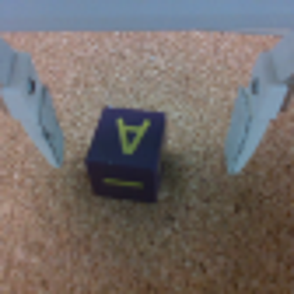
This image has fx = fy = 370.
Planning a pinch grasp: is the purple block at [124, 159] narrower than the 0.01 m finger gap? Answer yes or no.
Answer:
No.
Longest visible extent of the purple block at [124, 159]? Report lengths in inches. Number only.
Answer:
1.8
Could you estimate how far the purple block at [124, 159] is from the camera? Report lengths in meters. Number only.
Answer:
0.169
